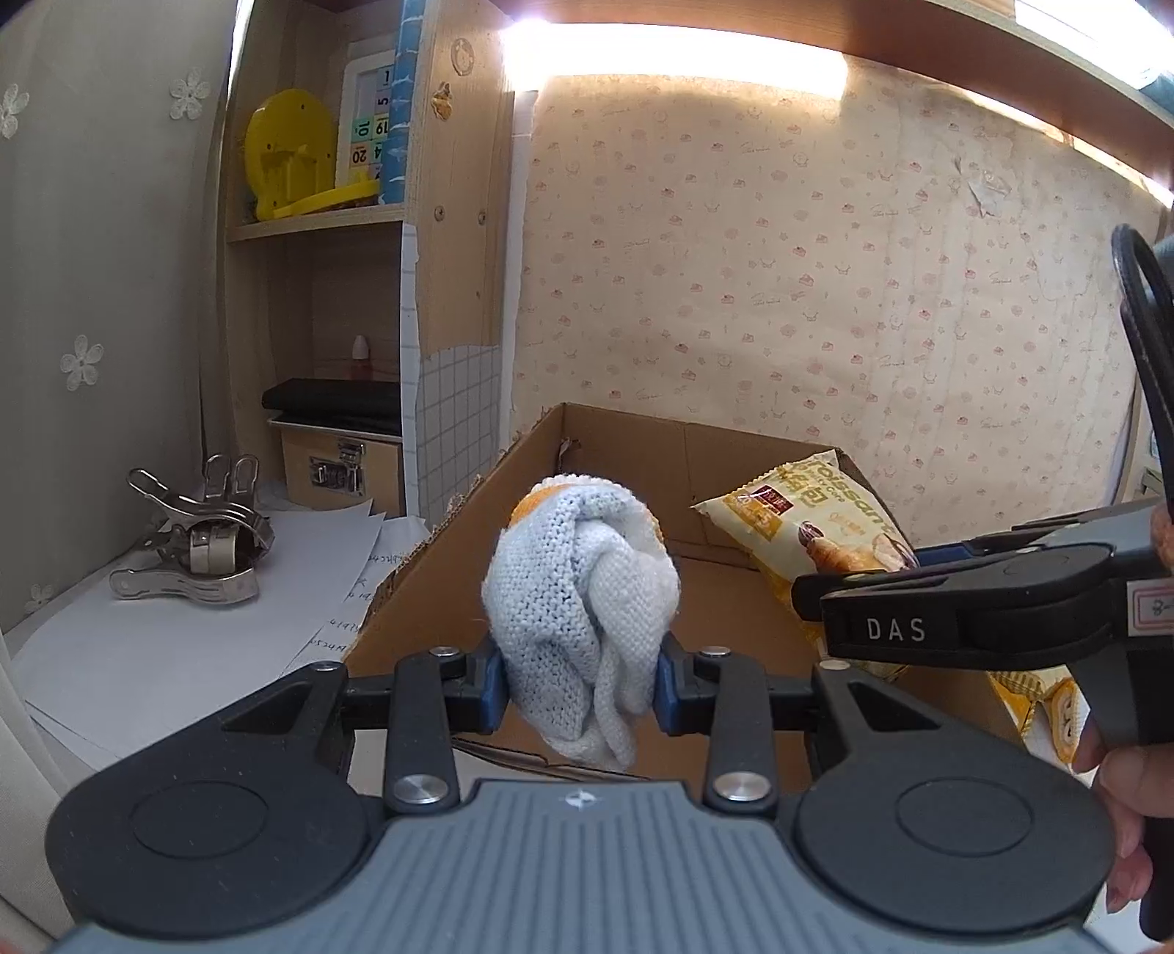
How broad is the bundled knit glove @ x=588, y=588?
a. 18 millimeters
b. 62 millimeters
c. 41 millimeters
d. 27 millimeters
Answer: c
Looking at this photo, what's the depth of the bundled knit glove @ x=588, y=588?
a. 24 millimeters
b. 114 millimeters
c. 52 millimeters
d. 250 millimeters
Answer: b
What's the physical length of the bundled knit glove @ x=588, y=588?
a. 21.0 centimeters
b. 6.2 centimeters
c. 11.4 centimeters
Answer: b
